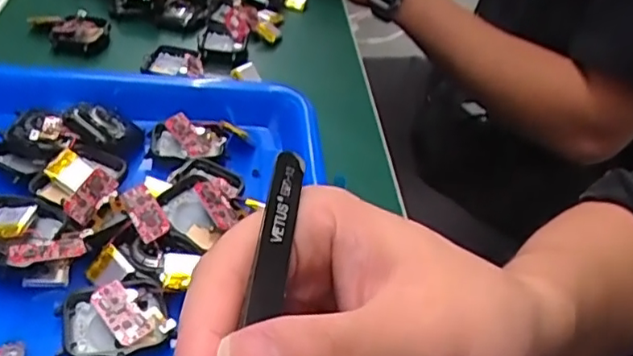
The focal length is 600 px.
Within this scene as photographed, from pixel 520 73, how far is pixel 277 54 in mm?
246

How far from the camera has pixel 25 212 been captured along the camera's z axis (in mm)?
284

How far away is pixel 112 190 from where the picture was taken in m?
0.308

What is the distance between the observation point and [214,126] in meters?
0.373

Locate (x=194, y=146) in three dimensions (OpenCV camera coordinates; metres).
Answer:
(-0.074, -0.019, 0.363)

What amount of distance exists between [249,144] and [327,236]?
0.207m

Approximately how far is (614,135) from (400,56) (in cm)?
45.4

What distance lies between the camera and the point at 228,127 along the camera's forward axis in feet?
1.217

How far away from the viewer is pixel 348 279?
0.176 meters

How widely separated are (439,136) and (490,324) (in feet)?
1.773

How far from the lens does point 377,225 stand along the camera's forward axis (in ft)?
0.602

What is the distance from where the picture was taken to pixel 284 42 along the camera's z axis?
52.3 centimetres

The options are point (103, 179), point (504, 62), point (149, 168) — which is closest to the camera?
point (103, 179)

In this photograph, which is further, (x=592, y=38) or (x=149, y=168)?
(x=592, y=38)

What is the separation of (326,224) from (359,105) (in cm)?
28.8

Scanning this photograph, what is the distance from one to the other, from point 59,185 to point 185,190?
0.213 ft

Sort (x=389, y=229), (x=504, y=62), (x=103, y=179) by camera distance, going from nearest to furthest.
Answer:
(x=389, y=229)
(x=103, y=179)
(x=504, y=62)

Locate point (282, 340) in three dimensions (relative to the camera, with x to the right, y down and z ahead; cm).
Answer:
(-0.8, 3.8, 13.9)

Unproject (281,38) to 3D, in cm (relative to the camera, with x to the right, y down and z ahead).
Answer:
(-3.1, -12.2, 52.2)

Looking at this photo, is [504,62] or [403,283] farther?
[504,62]

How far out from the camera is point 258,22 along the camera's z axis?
0.527m

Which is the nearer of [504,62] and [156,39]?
[156,39]

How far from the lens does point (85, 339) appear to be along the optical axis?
0.257 metres
